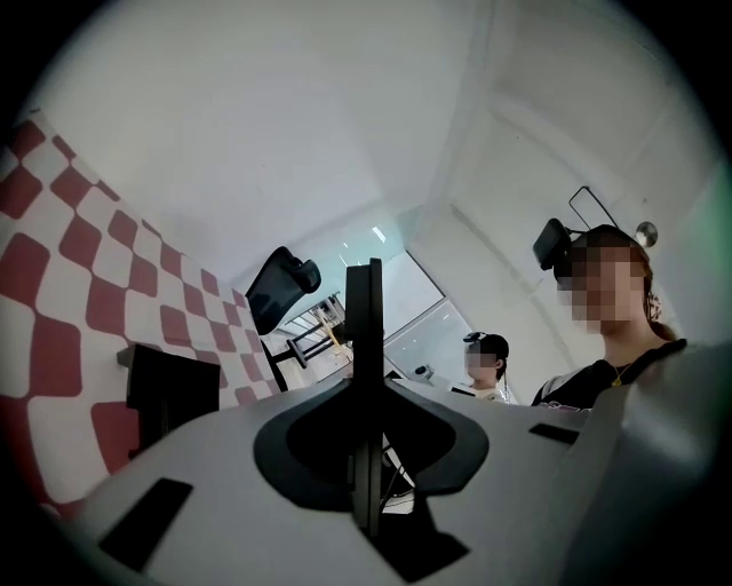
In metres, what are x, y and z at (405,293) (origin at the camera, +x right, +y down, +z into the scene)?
(0.575, -0.038, 2.654)

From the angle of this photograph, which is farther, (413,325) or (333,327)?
(333,327)

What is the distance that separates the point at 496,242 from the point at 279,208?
2.794 meters

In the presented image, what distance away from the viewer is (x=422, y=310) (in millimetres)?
2546

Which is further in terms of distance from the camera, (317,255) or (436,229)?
(436,229)

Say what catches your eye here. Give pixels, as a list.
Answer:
- checked cloth (70,286)

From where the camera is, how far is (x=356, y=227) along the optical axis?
1.620m

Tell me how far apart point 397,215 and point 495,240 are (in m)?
1.623

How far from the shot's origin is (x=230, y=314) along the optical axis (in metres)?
0.442

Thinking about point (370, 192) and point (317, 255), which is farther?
point (317, 255)

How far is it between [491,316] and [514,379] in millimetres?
1060

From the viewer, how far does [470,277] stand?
2443 millimetres

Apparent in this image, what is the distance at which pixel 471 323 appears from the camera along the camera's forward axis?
2341mm

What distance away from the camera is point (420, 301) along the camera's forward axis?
2.585m

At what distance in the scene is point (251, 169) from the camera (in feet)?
2.269

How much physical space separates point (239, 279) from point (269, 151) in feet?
3.318

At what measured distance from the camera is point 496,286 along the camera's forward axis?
7.563 ft

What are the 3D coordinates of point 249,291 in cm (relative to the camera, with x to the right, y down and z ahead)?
(-66.9, -2.7, 86.2)
